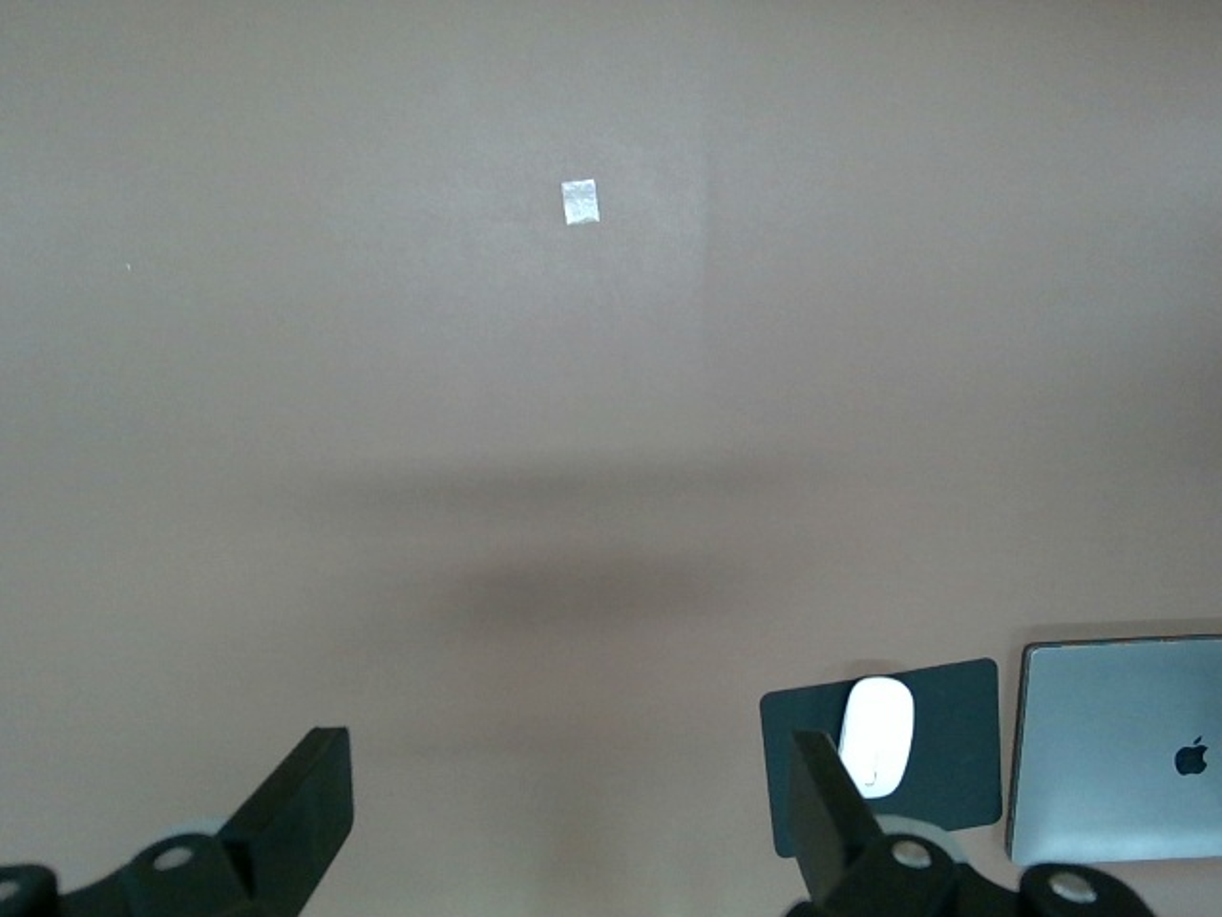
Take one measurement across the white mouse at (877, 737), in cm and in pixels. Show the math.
Real size ≈ 5.9 cm
Endpoints: (843, 732), (909, 743)
Size in pixels = √((909 − 843)² + (743 − 732)²) = 67 px
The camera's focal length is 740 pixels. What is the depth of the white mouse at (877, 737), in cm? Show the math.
Depth = focal length × real size ÷ size in pixels = 740 × 5.9 ÷ 67 = 65.2 cm
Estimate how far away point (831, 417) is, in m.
0.58
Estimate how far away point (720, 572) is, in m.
0.60
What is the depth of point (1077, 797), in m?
0.66
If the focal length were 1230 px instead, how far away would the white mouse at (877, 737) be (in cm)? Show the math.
Depth = focal length × real size ÷ size in pixels = 1230 × 5.9 ÷ 67 = 108.3 cm
